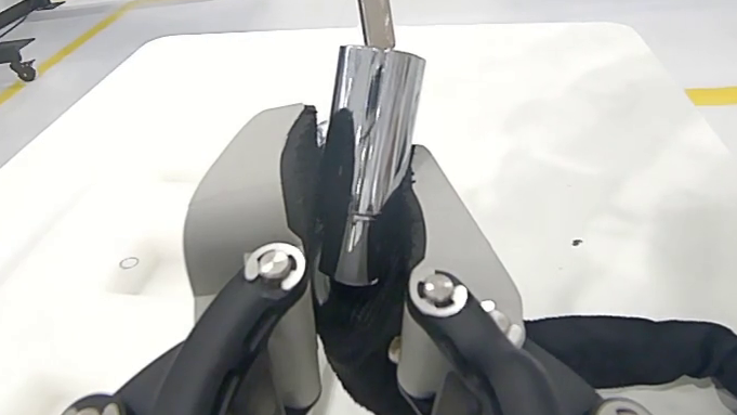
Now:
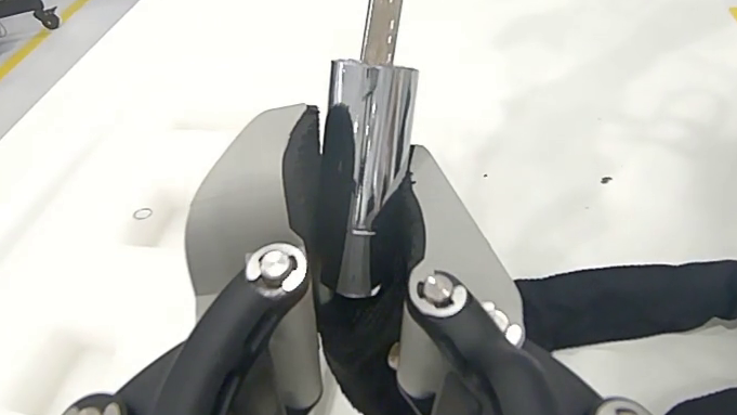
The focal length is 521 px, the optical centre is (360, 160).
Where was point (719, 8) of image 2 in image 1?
[675, 88]
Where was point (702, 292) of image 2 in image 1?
[678, 348]
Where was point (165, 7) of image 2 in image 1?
[153, 65]
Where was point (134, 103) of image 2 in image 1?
[123, 155]
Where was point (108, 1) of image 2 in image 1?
[87, 57]
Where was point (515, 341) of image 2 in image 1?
on the gripper
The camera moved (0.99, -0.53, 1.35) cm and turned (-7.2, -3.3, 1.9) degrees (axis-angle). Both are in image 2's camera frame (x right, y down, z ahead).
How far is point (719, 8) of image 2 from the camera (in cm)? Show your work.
Same point in image 1: (675, 88)
Lens distortion: too large to triangulate
Depth ≈ 41.3 cm
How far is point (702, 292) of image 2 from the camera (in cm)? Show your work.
Same point in image 1: (678, 348)
Lens distortion: too large to triangulate
Depth ≈ 21.8 cm
